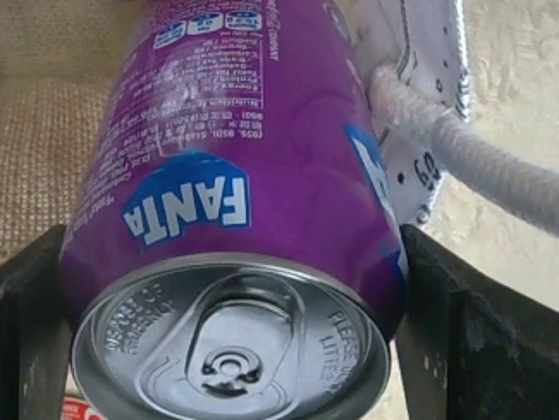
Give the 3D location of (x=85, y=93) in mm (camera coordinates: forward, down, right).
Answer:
(233, -41, -69)

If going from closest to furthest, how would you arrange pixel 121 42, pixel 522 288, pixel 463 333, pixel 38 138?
1. pixel 463 333
2. pixel 38 138
3. pixel 121 42
4. pixel 522 288

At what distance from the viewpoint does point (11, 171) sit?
19.6cm

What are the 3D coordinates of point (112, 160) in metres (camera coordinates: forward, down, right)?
(0.124, -0.009, -0.031)

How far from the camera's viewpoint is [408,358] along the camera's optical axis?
12.8 cm

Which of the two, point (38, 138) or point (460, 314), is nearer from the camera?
point (460, 314)

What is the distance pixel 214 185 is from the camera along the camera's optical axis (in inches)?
4.31

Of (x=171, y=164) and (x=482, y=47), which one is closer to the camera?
(x=171, y=164)

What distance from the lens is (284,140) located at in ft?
0.390

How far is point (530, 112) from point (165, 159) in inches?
10.62

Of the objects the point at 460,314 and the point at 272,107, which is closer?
the point at 460,314

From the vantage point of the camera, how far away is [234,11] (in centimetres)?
15.0

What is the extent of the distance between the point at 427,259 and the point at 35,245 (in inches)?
2.86

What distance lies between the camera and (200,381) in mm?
120

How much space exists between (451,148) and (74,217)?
71 mm

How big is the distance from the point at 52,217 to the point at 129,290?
0.085 metres

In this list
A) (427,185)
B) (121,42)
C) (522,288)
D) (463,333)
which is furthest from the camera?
(522,288)

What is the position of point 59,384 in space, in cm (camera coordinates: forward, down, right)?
(12.2, 3.1, -4.0)

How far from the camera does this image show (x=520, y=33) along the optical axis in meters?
0.311

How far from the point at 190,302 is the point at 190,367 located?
0.015 metres

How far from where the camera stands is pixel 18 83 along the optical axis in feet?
0.819

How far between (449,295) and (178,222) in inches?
1.70

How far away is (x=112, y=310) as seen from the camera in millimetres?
110
